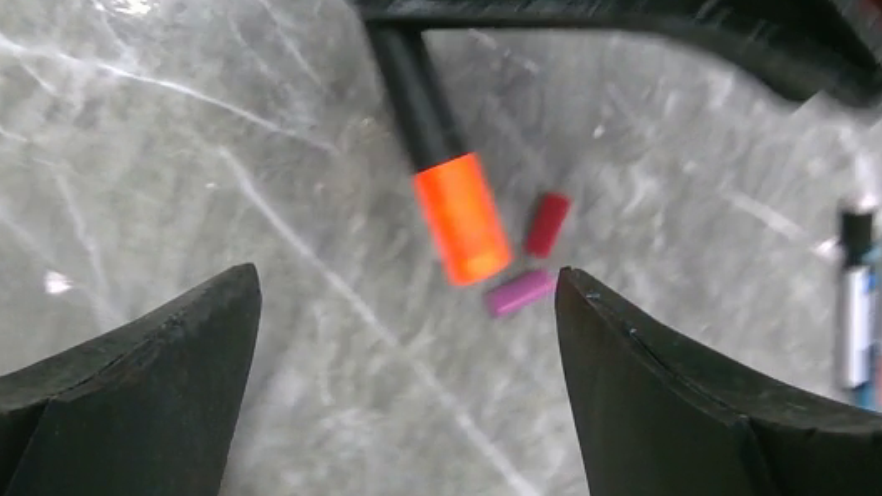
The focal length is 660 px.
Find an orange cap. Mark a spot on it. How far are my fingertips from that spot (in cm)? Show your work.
Where the fingertips would meet: at (402, 283), depth ≈ 14.9 cm
Orange cap: at (453, 192), depth ≈ 17.0 cm
Forward = object depth - fingertip depth = 17.0 - 14.9 = 2.1 cm
Right of the fingertips ≈ 1.2 cm
Down from the fingertips ≈ -2.1 cm
Total distance = sqrt(forward^2 + right^2 + down^2) = sqrt(2.1^2 + 1.2^2 + (-2.1)^2) = 3.2 cm
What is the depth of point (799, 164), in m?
0.35
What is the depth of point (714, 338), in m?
0.35
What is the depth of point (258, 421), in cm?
28.0
